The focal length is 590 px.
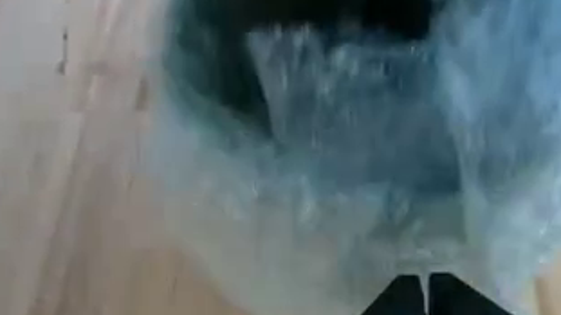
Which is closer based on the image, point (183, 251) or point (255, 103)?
point (255, 103)

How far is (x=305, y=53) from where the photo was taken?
113 millimetres

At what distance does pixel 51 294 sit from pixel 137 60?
0.097 metres

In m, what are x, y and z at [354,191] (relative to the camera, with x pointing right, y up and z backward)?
(0.014, -0.006, -0.108)

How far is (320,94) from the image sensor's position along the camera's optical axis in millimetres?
112

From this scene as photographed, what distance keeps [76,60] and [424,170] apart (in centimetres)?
18.3

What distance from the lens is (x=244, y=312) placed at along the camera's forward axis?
0.182 m

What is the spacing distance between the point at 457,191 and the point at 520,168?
0.040 feet

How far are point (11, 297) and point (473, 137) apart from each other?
0.160m

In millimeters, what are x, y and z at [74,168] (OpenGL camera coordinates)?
(-72, -4, -221)

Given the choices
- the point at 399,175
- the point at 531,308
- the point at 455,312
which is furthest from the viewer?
the point at 531,308

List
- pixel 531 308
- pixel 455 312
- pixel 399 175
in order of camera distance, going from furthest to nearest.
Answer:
1. pixel 531 308
2. pixel 399 175
3. pixel 455 312

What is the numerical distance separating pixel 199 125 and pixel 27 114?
139 mm

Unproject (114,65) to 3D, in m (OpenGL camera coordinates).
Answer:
(-0.064, 0.035, -0.245)

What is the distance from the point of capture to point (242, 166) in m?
0.118

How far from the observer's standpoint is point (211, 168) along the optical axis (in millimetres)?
120

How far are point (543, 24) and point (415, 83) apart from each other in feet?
0.092

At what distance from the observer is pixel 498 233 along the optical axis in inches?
4.00

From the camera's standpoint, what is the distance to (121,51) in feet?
0.815

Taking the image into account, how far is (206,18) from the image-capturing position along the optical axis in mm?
126

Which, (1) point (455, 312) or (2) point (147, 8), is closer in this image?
(1) point (455, 312)

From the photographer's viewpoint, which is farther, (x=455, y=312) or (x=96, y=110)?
(x=96, y=110)

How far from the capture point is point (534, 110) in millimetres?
102
